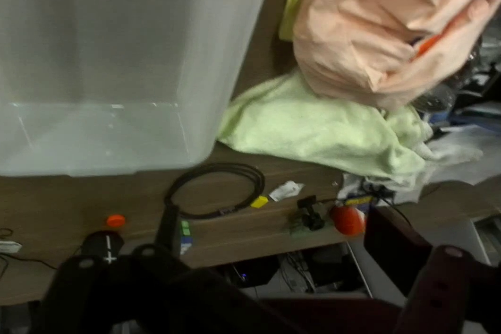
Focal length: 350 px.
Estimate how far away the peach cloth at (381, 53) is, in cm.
40.4
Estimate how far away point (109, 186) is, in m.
0.634
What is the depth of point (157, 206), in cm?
72.8
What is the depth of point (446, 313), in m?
0.081
